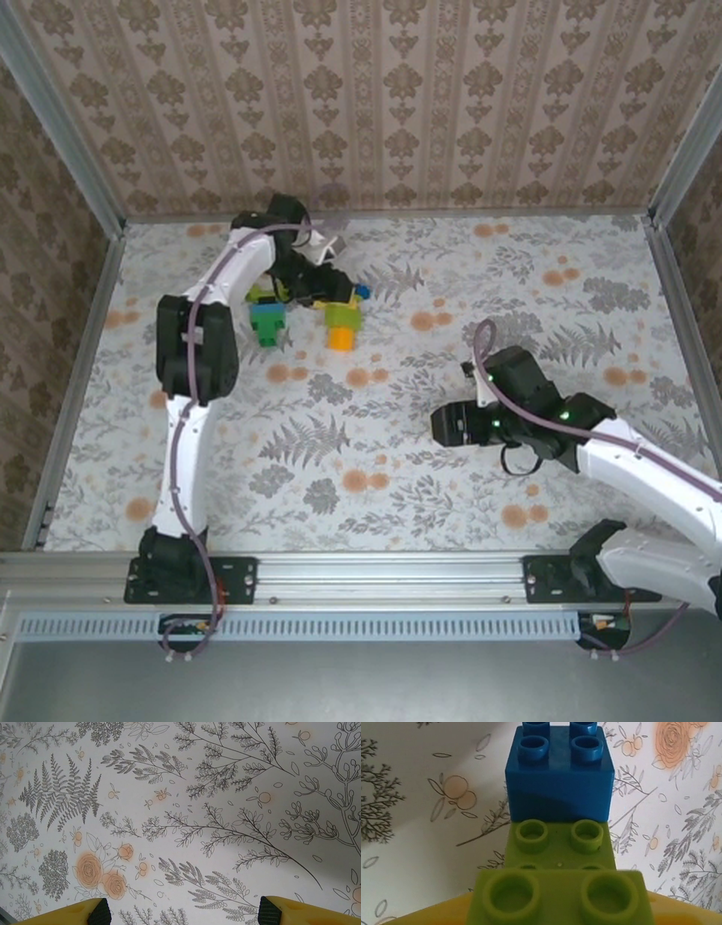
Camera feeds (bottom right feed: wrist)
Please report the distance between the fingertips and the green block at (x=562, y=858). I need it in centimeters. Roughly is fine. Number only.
2
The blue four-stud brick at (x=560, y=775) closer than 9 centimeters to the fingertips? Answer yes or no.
yes
